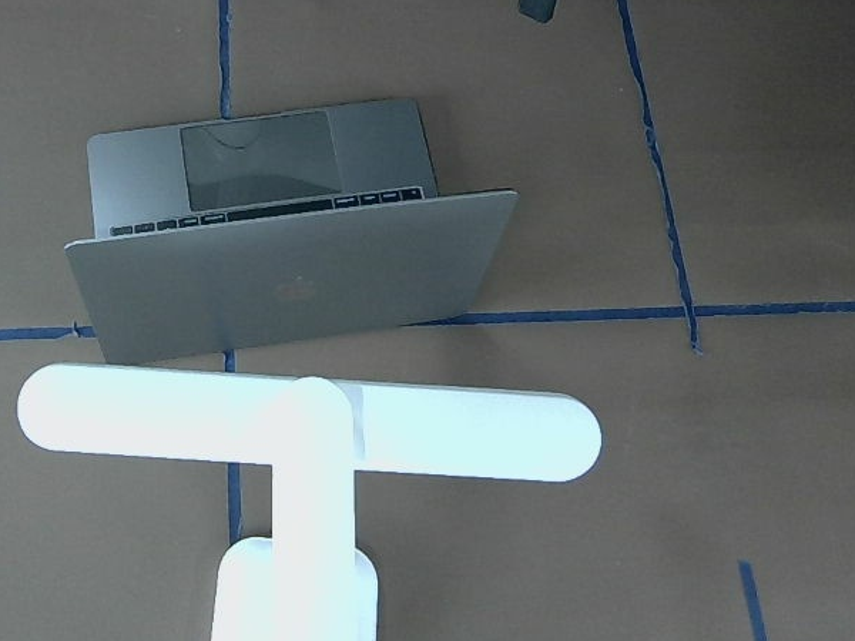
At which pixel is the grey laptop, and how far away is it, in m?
(230, 235), 0.652 m
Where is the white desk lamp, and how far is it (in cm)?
(294, 621), 42.2 cm
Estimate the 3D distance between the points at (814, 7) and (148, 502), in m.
0.81
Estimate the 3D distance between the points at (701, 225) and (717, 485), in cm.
23.0
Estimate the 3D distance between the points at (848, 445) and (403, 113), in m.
0.47
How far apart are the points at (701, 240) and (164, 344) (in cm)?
48.8
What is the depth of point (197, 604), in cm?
74.6
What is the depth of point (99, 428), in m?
0.46
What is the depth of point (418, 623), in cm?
74.8
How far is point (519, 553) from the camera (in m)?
0.77
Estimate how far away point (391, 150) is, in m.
0.90
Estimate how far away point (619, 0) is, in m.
1.00
